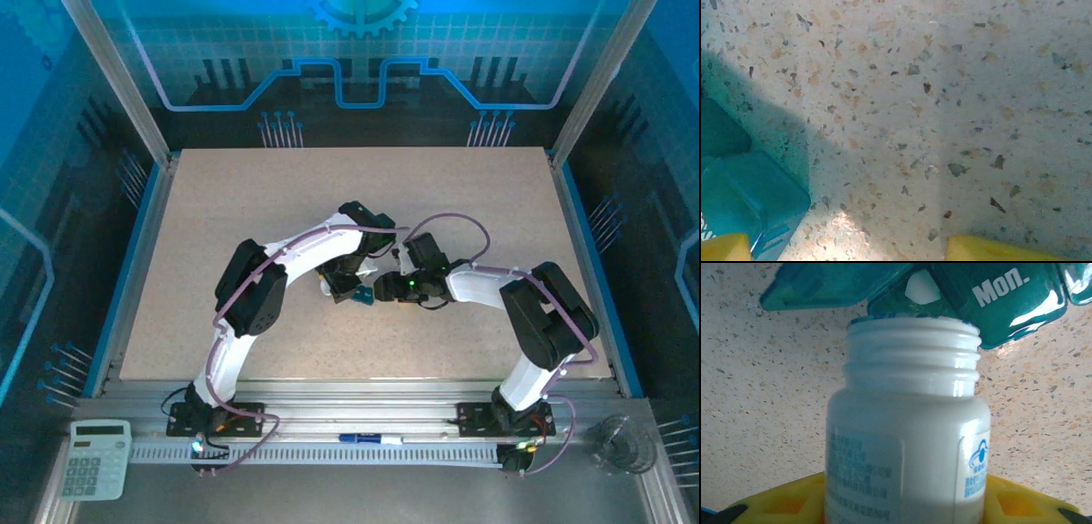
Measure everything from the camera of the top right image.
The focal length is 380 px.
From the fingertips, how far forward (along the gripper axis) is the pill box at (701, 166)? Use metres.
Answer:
0.022
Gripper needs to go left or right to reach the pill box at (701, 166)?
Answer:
left
